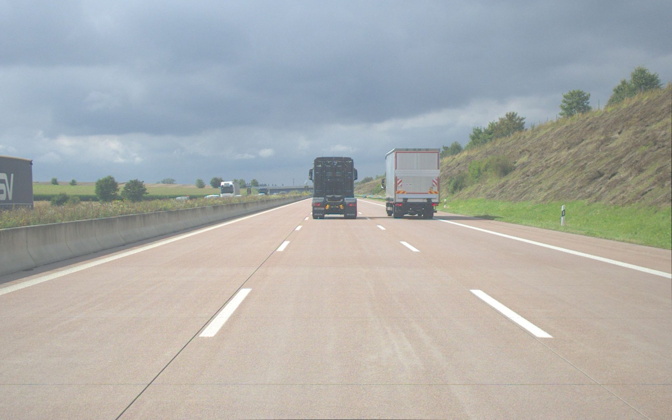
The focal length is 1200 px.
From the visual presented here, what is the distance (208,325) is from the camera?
1352cm

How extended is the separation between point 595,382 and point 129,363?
158 inches

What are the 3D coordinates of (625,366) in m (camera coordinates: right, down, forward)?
(2.54, 1.39, 10.44)

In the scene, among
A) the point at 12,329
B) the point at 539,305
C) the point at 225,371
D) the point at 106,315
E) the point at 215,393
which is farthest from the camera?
the point at 539,305

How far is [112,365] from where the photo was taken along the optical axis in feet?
34.0

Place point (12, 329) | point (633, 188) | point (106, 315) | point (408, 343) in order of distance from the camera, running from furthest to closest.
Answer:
1. point (633, 188)
2. point (106, 315)
3. point (12, 329)
4. point (408, 343)

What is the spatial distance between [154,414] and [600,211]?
5460 cm

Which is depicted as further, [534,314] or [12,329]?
[534,314]

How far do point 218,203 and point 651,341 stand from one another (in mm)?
48846

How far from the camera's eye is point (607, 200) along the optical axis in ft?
208

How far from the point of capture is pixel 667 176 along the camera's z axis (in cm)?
5806

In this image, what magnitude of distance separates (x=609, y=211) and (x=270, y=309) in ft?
151

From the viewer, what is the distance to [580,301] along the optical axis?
16.7m

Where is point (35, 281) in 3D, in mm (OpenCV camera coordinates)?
(-4904, 1239, 19706)

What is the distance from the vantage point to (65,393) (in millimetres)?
8989

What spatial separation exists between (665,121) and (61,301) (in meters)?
66.4

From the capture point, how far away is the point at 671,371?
10.1m

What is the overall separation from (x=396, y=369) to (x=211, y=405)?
7.25ft

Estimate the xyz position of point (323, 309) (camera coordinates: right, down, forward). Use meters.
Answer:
(-0.13, 1.32, 15.33)

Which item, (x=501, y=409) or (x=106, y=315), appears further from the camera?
(x=106, y=315)

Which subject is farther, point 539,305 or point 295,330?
point 539,305

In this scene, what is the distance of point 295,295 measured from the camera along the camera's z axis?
1724 cm

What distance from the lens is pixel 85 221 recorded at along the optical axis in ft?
93.7
